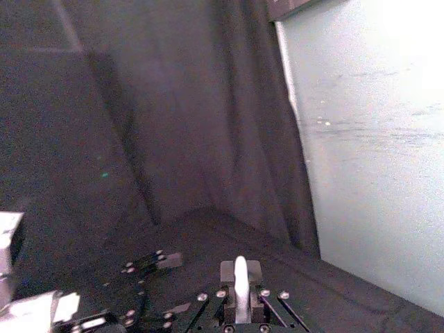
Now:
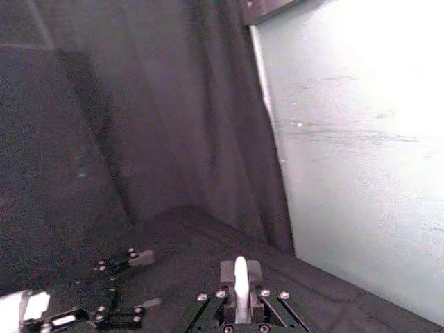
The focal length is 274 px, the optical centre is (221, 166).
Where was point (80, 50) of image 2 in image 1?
[104, 51]
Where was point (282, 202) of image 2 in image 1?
[308, 203]
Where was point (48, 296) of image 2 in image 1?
[78, 298]
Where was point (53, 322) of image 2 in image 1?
[83, 324]
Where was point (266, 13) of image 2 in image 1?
[293, 8]
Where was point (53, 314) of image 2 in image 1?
[83, 316]
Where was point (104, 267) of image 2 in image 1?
[132, 269]
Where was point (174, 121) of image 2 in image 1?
[197, 121]
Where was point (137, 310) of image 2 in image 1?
[166, 315]
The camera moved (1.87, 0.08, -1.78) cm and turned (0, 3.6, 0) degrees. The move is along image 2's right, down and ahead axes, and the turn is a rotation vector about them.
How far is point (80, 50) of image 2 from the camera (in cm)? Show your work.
In image 1: (104, 51)
Lens distortion: small
Without the rotation = (104, 51) rotated by (0, -3.6, 0) degrees = (83, 48)
Parallax in x = 83 - 80 = 3 px, too small to triangulate
Depth ≈ 66.9 cm
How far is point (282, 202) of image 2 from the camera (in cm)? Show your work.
In image 1: (308, 203)
Lens distortion: small
Without the rotation = (308, 203) rotated by (0, -3.6, 0) degrees = (289, 202)
Parallax in x = 289 - 282 = 7 px, too small to triangulate
Depth ≈ 88.4 cm
